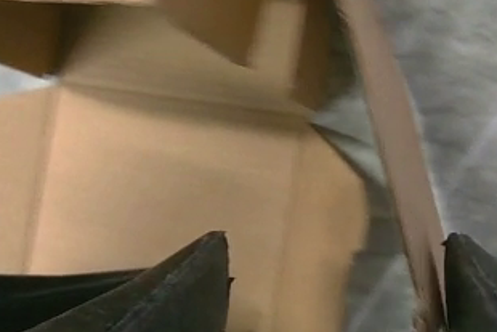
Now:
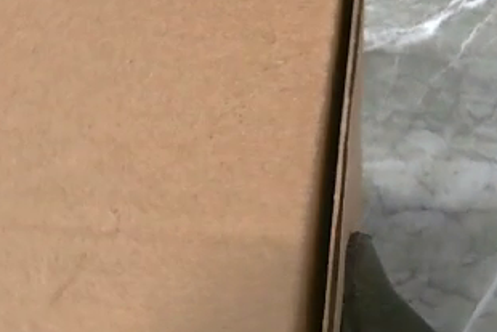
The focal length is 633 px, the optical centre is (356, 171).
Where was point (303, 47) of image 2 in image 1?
out of view
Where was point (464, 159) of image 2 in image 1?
out of view
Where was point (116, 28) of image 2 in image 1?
out of view
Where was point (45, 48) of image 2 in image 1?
out of view
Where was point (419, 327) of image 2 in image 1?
on the gripper
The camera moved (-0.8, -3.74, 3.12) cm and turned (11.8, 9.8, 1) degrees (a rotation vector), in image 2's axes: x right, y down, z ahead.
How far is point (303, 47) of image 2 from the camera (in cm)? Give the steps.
In image 1: out of view, so can't triangulate
Depth ≈ 8.4 cm
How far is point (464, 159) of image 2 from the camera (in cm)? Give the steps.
In image 1: out of view, so can't triangulate
Depth ≈ 19.1 cm
